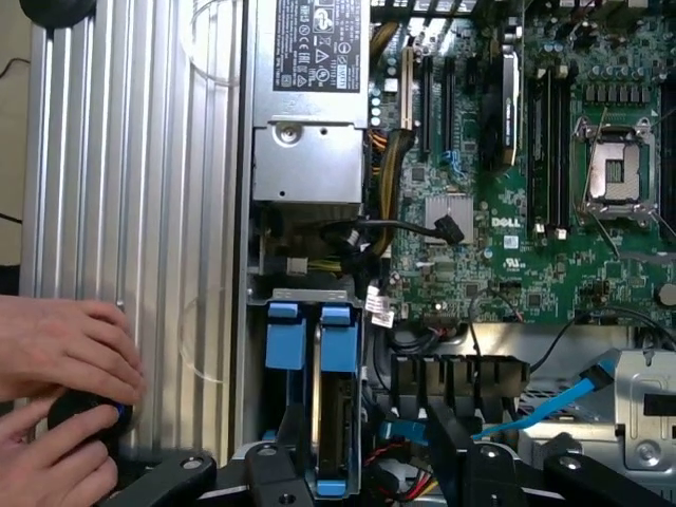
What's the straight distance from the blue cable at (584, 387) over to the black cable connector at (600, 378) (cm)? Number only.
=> 1
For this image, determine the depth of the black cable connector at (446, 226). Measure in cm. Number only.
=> 33
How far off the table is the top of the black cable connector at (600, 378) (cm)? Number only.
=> 14
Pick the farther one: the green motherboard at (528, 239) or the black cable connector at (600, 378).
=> green motherboard
